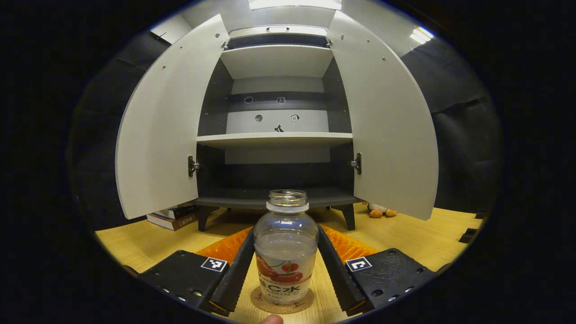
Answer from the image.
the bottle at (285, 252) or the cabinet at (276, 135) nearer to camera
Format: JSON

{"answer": "bottle"}

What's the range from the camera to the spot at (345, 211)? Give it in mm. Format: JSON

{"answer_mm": 362}

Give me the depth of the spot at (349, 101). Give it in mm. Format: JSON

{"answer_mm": 360}

